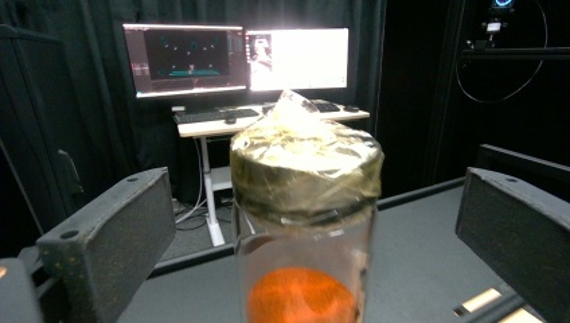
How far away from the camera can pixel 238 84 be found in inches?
70.81

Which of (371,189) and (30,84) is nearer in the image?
(371,189)

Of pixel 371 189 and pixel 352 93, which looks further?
pixel 352 93

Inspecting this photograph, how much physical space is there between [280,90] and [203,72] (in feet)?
1.600

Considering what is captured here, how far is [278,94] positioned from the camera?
6.368 feet

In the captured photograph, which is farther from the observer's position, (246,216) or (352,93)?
(352,93)

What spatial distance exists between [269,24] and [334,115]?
0.797 meters

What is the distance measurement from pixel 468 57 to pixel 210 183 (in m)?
1.476

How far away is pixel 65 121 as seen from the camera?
1.322 m

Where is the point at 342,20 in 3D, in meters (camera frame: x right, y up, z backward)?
(0.432, 1.029, -2.126)

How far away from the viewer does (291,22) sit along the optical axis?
198.6cm

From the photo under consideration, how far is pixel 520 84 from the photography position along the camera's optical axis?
110.9cm

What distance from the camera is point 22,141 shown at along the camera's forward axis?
98.9 cm

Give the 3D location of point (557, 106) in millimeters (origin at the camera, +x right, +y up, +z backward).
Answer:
(966, 192, -1020)

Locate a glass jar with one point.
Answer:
(305, 263)

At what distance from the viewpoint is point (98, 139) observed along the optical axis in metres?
1.742

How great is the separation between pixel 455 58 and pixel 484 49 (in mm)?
108

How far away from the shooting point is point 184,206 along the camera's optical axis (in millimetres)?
2072
